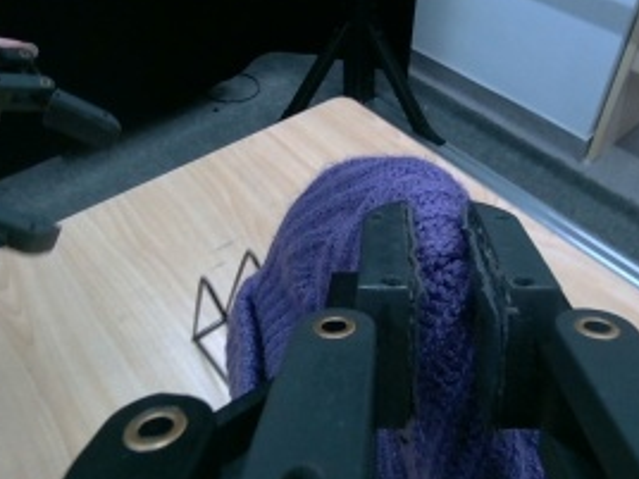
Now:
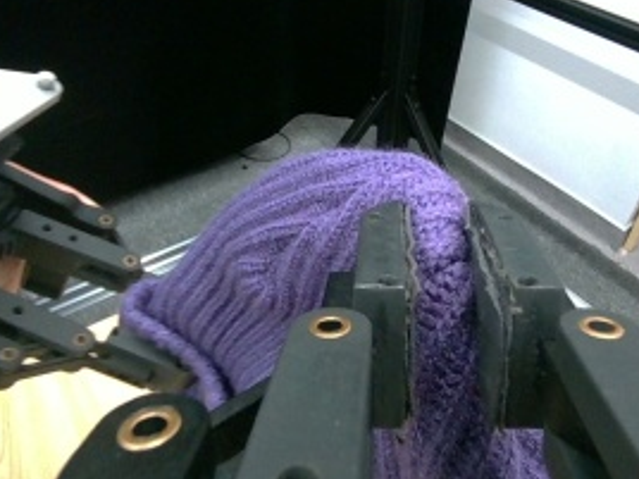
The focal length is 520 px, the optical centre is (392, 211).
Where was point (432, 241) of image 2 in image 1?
moved
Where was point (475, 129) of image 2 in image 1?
[439, 57]
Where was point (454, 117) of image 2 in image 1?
[418, 48]
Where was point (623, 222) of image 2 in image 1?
[585, 133]
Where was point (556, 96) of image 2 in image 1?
[514, 14]
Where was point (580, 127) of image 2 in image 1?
[539, 43]
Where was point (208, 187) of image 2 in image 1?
[181, 130]
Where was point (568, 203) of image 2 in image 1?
[532, 120]
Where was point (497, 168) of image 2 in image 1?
[463, 93]
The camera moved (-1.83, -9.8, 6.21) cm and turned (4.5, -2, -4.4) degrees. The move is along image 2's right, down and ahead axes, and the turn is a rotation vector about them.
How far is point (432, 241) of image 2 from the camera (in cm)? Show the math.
In image 1: it moved, so can't triangulate
Estimated depth ≈ 10.4 cm
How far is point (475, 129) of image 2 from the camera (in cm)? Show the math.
In image 1: (439, 57)
Lens distortion: small
With the camera's turn undone = (439, 57) rotated by (-4.5, 2, 4.4) degrees = (466, 105)
Shift in y = 105 - 129 = -24 px
Pixels from centre = 105 - 211 = -106 px
Depth = (focal length · move down - pixels from centre · move ahead) / shift = (520 · (-9.8) - (-106) · 6.21) / (-24) = (-5096 - (-658.26)) / (-24) = -4437.74 / (-24) = 184.9 cm
